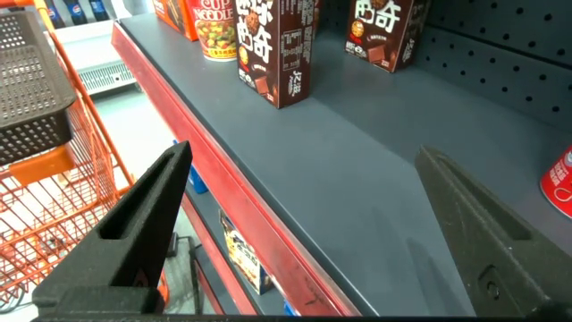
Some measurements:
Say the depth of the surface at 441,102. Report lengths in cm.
The depth is 34.0 centimetres.
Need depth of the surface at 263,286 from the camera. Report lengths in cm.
54.8 centimetres, roughly.
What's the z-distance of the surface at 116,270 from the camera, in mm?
Maybe 68 millimetres.
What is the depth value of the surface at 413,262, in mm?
Maybe 196 millimetres.
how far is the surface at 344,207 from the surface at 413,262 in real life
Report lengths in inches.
I get 2.4 inches.
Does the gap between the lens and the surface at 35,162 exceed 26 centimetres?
Yes
